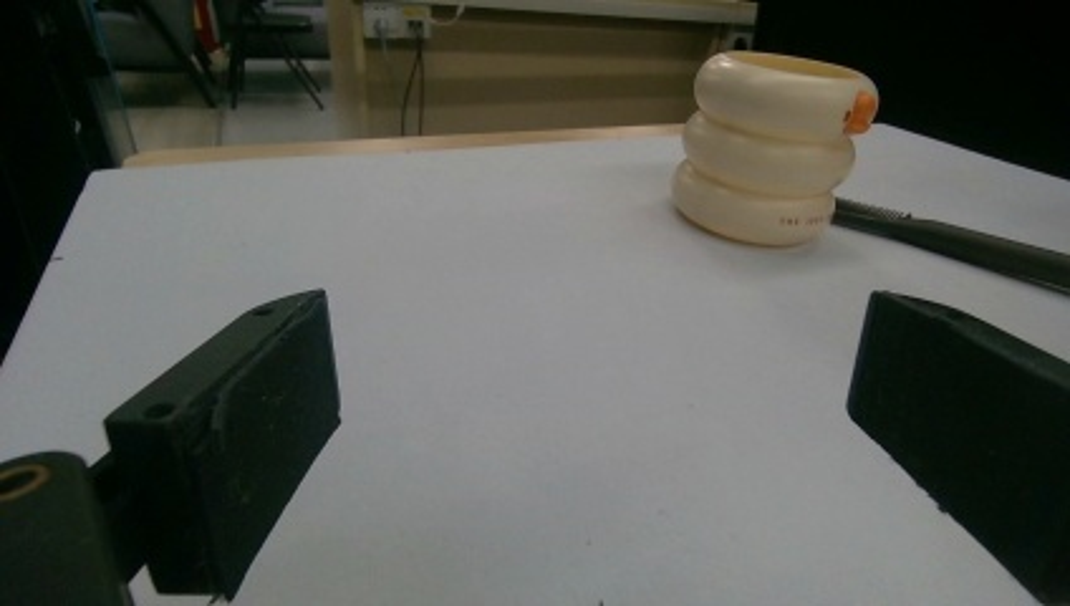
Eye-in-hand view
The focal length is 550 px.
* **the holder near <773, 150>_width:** 0.093 m
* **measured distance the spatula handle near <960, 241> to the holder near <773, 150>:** 0.147 m
